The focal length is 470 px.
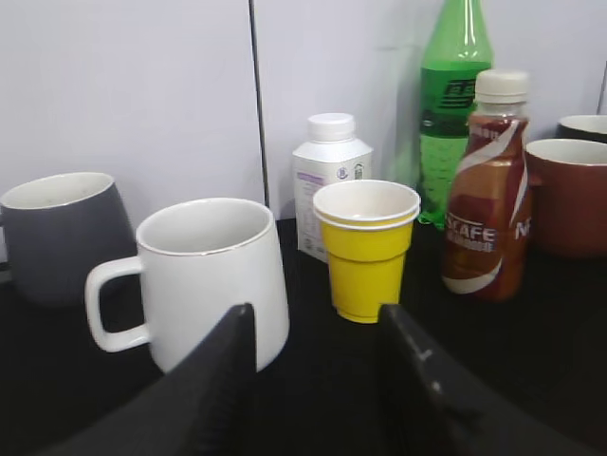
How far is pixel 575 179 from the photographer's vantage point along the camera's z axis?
36.5 cm

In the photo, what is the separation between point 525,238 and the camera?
1.044 feet

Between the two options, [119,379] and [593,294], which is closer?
[119,379]

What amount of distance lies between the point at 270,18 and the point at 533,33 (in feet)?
0.931

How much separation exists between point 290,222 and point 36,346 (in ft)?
0.780

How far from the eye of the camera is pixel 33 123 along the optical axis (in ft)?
1.264

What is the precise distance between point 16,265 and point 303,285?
20.6 cm

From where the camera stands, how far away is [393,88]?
46.4cm

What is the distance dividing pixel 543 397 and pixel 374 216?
0.150m

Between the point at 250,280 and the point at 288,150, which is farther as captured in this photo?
the point at 288,150

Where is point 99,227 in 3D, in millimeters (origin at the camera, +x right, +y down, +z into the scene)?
(-148, 11, 339)

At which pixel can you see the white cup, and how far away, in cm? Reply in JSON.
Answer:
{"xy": [214, 272], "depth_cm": 24.6}

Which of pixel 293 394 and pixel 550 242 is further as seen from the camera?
pixel 550 242

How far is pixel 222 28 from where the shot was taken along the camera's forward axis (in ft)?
1.307

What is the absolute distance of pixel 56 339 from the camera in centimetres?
31.0

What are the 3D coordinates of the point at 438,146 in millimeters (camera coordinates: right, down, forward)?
(121, -59, 420)

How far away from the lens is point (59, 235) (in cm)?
32.3

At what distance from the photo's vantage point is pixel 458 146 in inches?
16.23
